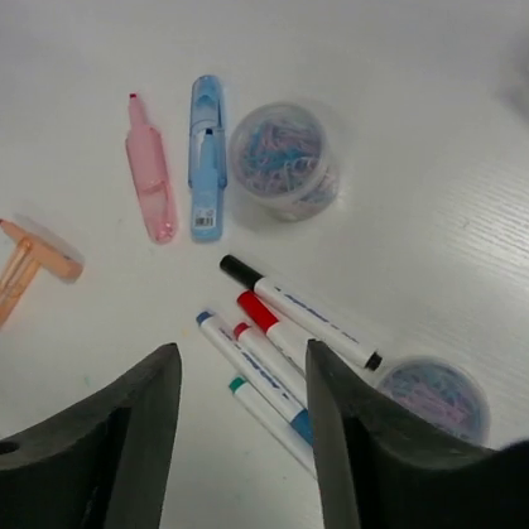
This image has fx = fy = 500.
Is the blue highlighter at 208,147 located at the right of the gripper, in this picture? no
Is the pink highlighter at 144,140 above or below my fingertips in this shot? The pink highlighter at 144,140 appears above the fingertips in the shot.
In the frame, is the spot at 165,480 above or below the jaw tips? The spot at 165,480 appears below the jaw tips in the frame.
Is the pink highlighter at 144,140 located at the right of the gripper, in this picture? no
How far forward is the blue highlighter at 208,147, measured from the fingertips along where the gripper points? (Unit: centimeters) 22 cm forward.
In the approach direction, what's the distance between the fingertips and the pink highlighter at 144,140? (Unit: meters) 0.24 m or so.
